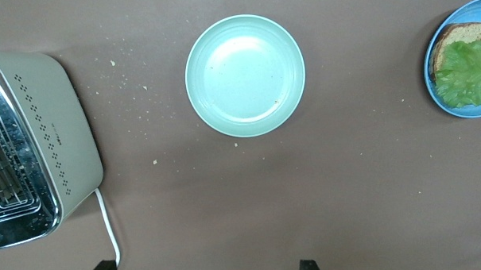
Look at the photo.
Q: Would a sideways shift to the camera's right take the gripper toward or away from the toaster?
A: Away from
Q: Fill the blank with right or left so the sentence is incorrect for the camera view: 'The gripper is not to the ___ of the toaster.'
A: Right
